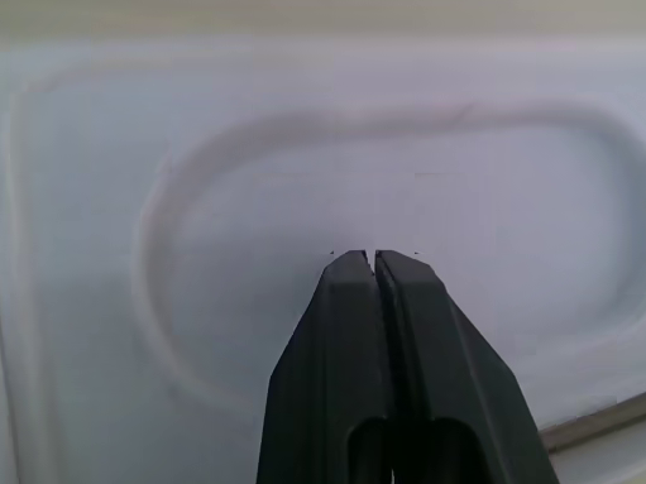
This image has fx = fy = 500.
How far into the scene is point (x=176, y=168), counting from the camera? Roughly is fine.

10 cm.

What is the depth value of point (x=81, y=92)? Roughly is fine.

10 cm.

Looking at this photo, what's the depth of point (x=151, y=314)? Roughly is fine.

9 cm.

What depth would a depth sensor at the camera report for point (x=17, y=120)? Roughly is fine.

9 cm.

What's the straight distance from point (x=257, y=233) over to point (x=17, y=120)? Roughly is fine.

5 cm.

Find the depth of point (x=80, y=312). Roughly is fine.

9 cm.

